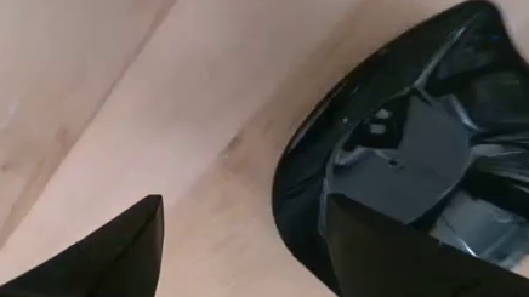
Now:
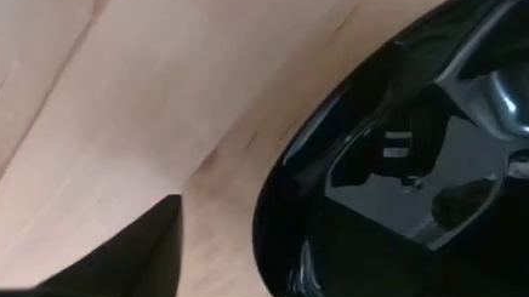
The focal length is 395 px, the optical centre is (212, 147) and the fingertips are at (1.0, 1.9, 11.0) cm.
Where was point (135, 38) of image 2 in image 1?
[184, 44]
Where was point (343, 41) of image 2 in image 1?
[347, 46]
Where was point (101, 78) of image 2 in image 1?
[156, 74]
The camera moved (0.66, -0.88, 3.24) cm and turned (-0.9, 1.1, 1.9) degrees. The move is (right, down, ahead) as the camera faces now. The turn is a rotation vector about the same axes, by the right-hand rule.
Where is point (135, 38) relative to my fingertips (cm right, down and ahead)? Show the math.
In image 1: (184, 44)
Lens distortion: small
Corrected for the turn = (184, 44) rotated by (0.9, -1.1, -1.9) degrees = (173, 38)
Parallax in x = 173 - 135 = 38 px
Pixels from centre = 173 - 212 = -39 px
Depth = (focal length * move right - pixels from centre * move ahead) / parallax = (395 * 0.66 - (-39) * 3.24) / 38 = (260.7 - (-126.36)) / 38 = 387.06 / 38 = 10.2 cm
Right of the camera = (x - centre x) * depth / focal length = (135 - 212) * 10.2 / 395 = -2.0 cm
Down from the camera = (y - centre y) * depth / focal length = (38 - 147) * 10.2 / 395 = -2.8 cm
Offset = (right, down, depth) - fingertips = (-2.0, -2.8, 10.2) - (1.0, 1.9, 11.0) = (-3.0, -4.7, -0.8) cm
Would closing now pinch that exact spot? no
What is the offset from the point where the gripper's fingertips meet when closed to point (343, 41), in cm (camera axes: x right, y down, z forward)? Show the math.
In image 1: (347, 46)
Lens distortion: small
Corrected for the turn = (347, 46) rotated by (0.9, -1.1, -1.9) degrees = (336, 36)
Parallax in x = 336 - 343 = -7 px, too small to triangulate
Depth by eye ~ 10.1 cm
Right of the camera = (x - centre x) * depth / focal length = (343 - 212) * 10.1 / 395 = 3.3 cm
Down from the camera = (y - centre y) * depth / focal length = (41 - 147) * 10.1 / 395 = -2.7 cm
Offset = (right, down, depth) - fingertips = (3.3, -2.7, 10.1) - (1.0, 1.9, 11.0) = (2.3, -4.6, -0.9) cm
Would closing now pinch that exact spot? no
